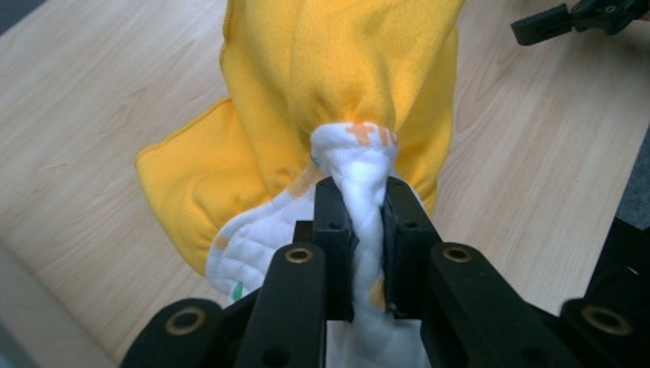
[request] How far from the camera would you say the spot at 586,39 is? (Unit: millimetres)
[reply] 315 millimetres
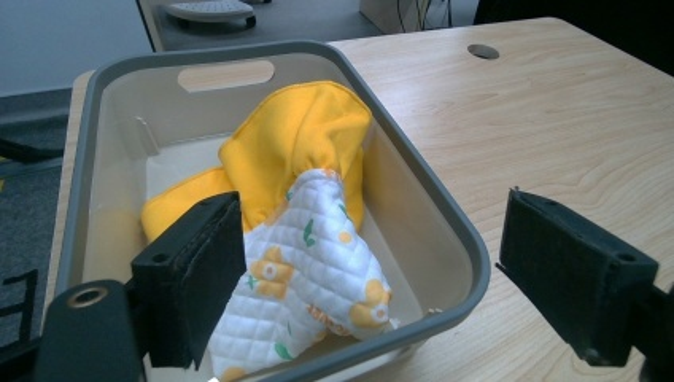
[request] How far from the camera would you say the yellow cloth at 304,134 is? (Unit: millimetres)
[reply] 205 millimetres
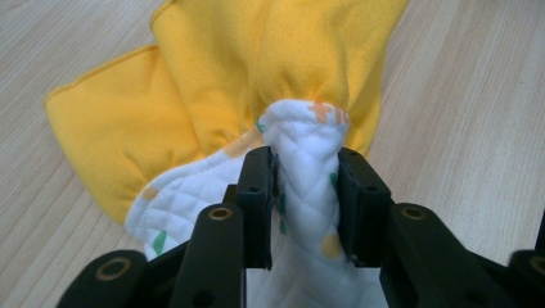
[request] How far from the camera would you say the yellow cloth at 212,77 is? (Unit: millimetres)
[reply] 129 millimetres
